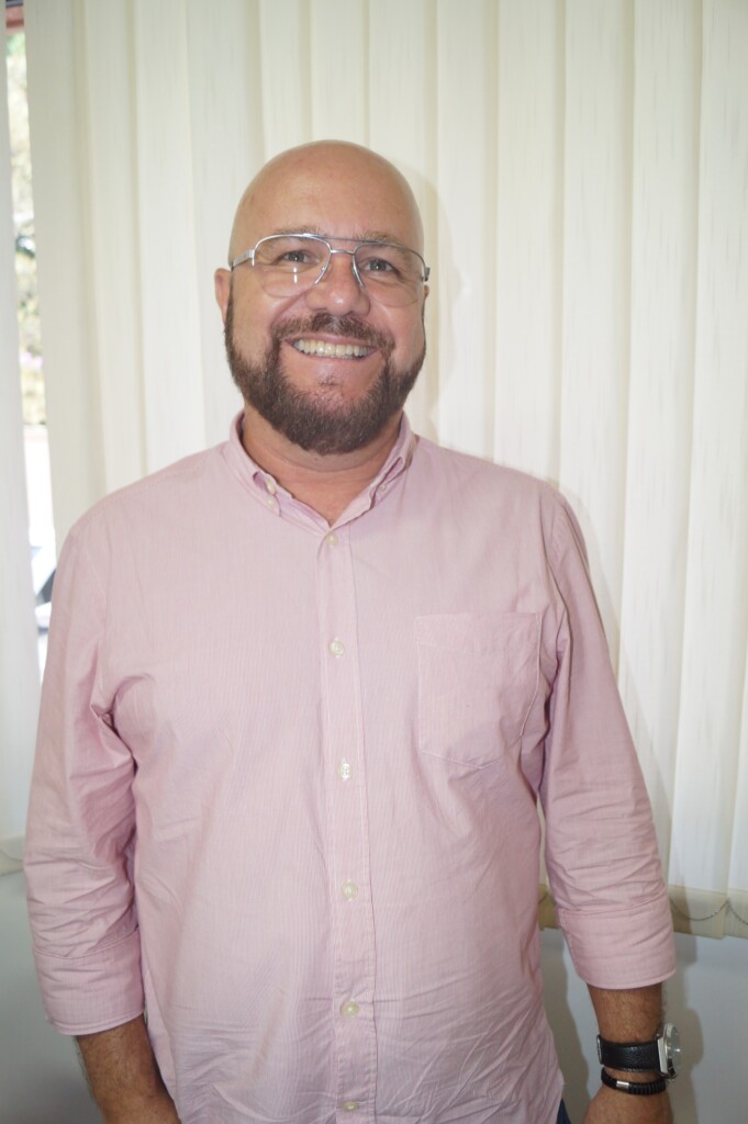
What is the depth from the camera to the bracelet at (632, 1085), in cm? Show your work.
Edge pixels: (600, 1078), (666, 1089)
True size across the view ≈ 5.9 cm
Size in the image = √((666 − 600)² + (1089 − 1078)²) = 67 px
Focal length ≈ 840 px
Distance from the camera = focal length × true size ÷ size in the image = 840 × 5.9 ÷ 67 = 74.0 cm
